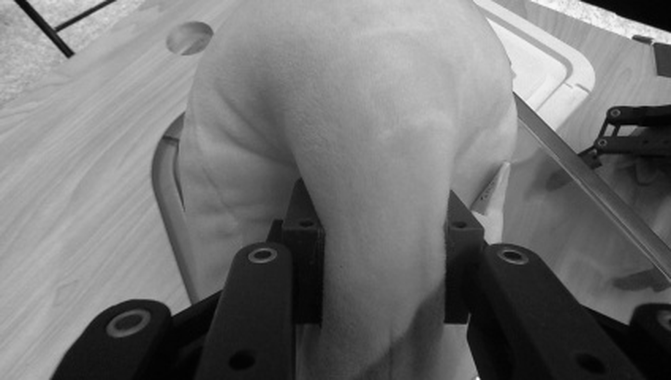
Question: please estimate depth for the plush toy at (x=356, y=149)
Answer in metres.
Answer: 0.075

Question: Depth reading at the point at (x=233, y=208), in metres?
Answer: 0.111

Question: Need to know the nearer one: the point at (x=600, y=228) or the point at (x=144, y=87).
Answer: point at (x=600, y=228)

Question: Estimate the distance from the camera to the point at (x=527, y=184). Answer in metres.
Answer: 0.282

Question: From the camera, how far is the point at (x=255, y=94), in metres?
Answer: 0.090

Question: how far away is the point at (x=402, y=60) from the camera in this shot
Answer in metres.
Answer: 0.078

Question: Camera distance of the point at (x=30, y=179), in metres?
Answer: 0.293

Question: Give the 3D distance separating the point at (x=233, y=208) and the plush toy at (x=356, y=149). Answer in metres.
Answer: 0.054

